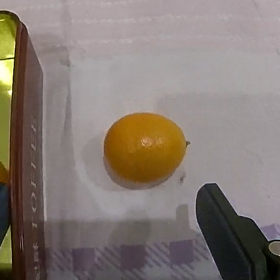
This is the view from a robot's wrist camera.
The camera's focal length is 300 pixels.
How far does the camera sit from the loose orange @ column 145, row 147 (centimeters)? About 13.6 centimeters.
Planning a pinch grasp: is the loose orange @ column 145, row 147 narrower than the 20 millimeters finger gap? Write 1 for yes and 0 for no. 0
